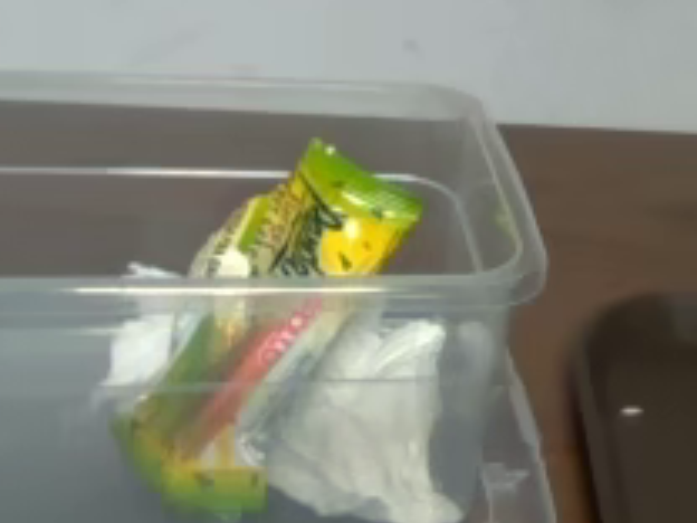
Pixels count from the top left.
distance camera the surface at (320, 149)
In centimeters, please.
37.5 centimeters.
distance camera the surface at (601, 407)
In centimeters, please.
38.8 centimeters.
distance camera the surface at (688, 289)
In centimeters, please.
46.2 centimeters.
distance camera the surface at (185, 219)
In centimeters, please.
40.2 centimeters.
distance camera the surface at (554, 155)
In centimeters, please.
57.9 centimeters.
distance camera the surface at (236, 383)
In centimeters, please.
30.1 centimeters.
